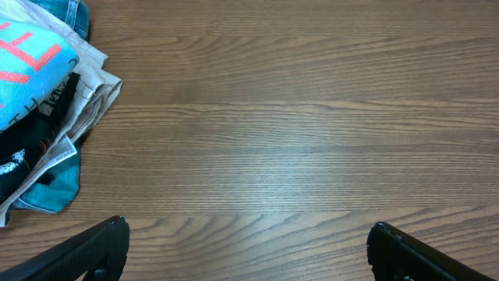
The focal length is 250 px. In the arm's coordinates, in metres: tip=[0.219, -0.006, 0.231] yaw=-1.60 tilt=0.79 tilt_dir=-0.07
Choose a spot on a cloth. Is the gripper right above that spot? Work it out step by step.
Cloth: pixel (39, 58)
Going straight down, the gripper lands at: (239, 228)
Gap right in the picture: about -0.185 m
Gap up in the picture: about 0.142 m
Picture right, in the arm's axes = (cos(yaw), sin(yaw)) = (cos(-1.60), sin(-1.60)) = (-0.029, -1.000)
Picture up, in the arm's axes = (-sin(yaw), cos(yaw)) = (1.000, -0.029)
Move = gap right * picture right + gap up * picture up = -0.185 * (-0.029, -1.000) + 0.142 * (1.000, -0.029) = (0.147, 0.181) m
Goal = tip + move = (0.219, -0.006) + (0.147, 0.181) = (0.366, 0.175) m
Length of the move = sqrt(0.147^2 + 0.181^2) = 0.233 m
Lined up (within 0.02 m)? 0.233 >= 0.02, so no
